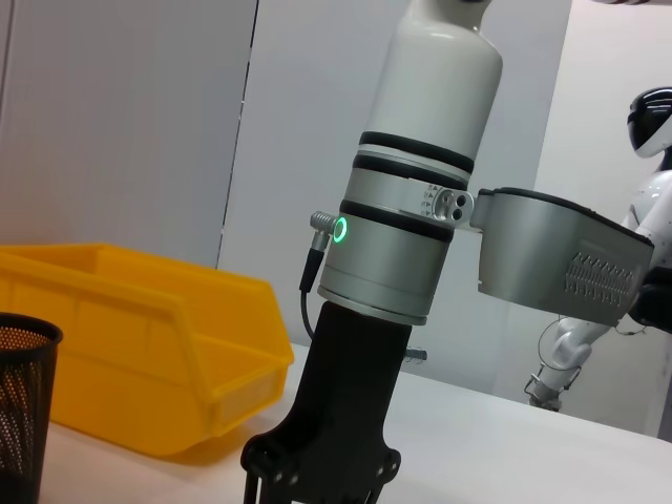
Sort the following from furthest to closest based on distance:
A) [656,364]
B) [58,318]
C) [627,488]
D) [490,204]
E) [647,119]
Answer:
1. [656,364]
2. [647,119]
3. [627,488]
4. [58,318]
5. [490,204]

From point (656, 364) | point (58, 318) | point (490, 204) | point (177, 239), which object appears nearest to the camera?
point (490, 204)

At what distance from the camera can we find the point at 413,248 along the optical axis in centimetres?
29.2

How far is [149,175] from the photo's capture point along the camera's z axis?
2.347 ft

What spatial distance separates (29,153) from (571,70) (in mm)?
2114

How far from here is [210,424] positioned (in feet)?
1.430

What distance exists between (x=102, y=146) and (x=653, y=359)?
6.548 feet

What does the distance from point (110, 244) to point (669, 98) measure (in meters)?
1.720

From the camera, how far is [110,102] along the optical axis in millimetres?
628

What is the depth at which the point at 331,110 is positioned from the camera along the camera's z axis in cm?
84.9

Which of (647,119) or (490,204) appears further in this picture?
(647,119)

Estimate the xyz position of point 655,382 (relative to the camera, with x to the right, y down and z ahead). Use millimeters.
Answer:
(969, 380, 1918)

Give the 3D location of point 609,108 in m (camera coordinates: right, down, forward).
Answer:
(0.974, -0.510, 2.245)

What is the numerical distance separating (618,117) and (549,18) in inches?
65.33

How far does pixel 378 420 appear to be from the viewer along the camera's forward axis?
1.012 feet

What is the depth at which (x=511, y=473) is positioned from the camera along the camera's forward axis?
0.540 metres

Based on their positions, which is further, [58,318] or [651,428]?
[651,428]

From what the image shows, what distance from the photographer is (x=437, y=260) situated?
30.1cm

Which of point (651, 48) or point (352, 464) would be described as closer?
point (352, 464)

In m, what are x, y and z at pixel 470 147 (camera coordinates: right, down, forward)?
(0.065, -0.050, 0.296)

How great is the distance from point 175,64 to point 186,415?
43.7 centimetres

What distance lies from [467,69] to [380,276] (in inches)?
3.94

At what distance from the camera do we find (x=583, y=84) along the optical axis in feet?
7.405
